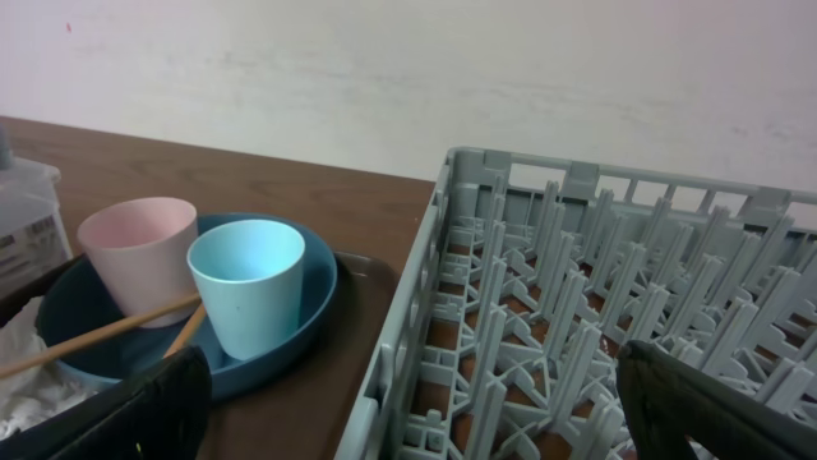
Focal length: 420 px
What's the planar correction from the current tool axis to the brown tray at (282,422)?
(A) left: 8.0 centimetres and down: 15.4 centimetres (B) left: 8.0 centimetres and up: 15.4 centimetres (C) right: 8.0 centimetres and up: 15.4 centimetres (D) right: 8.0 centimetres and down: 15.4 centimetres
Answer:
A
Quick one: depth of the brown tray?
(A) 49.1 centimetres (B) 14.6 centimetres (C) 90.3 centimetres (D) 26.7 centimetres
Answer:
D
